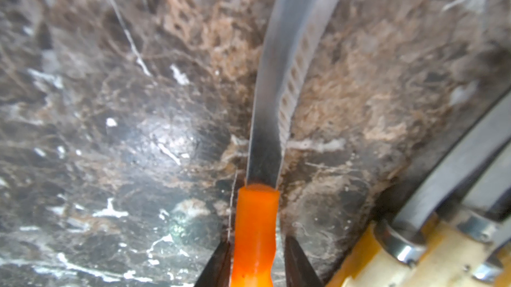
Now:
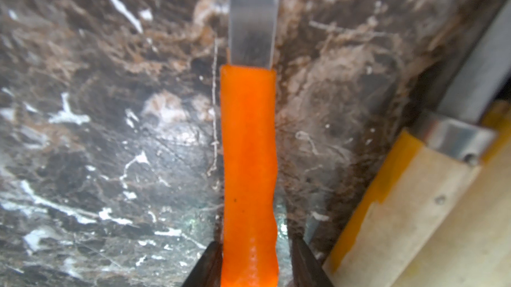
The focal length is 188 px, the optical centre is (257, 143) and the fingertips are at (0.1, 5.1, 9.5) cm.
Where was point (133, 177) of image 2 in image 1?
[158, 250]
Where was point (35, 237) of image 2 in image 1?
out of view
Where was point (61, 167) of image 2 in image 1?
[96, 244]
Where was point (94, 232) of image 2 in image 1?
out of view
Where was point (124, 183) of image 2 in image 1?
[150, 254]
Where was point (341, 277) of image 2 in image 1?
out of view
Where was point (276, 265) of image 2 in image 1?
out of view
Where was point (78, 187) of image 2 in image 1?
[108, 257]
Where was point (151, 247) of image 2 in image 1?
out of view
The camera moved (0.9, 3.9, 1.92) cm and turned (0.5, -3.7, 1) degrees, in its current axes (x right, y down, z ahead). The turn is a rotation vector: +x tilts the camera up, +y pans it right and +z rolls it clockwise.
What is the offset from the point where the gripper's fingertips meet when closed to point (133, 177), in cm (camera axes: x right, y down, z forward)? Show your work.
In image 1: (158, 250)
Lens distortion: small
Corrected for the turn = (158, 250) rotated by (-0.5, 3.7, -1) degrees = (174, 250)
Parallax in y = 250 - 177 = 73 px
Pixels from centre = 250 - 143 = 107 px
Depth = (focal length · move down - pixels from centre · move ahead) / parallax = (188 · 3.9 - 107 · 1.92) / 73 = (733.2 - 205.44) / 73 = 527.76 / 73 = 7.2 cm
Right of the camera = (x - centre x) · depth / focal length = (133 - 257) · 7.2 / 188 = -4.7 cm
Down from the camera = (y - centre y) · depth / focal length = (177 - 143) · 7.2 / 188 = 1.3 cm
Offset = (right, down, depth) - fingertips = (-4.7, 1.3, 7.2) - (0.1, 5.1, 9.5) = (-4.8, -3.8, -2.3) cm
Would closing now pinch that exact spot? no
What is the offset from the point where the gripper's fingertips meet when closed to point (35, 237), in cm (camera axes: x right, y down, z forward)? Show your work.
In image 1: out of view, so can't triangulate
Depth by eye ≈ 9.8 cm
Right of the camera ≈ -11.7 cm
Down from the camera ≈ 4.6 cm
Offset = (right, down, depth) - fingertips = (-11.7, 4.6, 9.8) - (0.1, 5.1, 9.5) = (-11.8, -0.5, 0.3) cm
Would closing now pinch that exact spot? no
